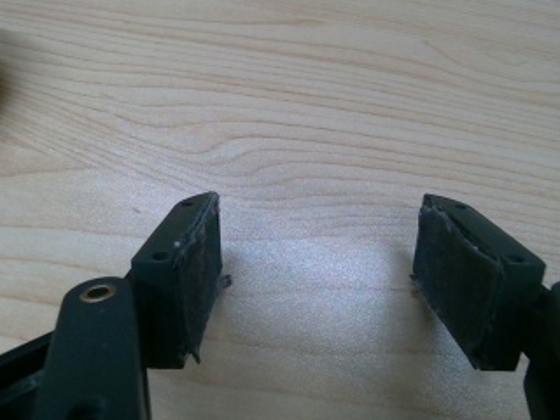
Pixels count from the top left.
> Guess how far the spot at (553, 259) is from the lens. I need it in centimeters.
10.9 centimeters
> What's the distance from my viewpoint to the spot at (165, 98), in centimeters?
14.0 centimeters
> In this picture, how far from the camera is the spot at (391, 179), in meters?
0.122 meters
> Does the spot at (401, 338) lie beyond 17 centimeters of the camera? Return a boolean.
False
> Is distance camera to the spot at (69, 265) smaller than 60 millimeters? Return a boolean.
False
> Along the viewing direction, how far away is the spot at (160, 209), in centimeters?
11.7 centimeters
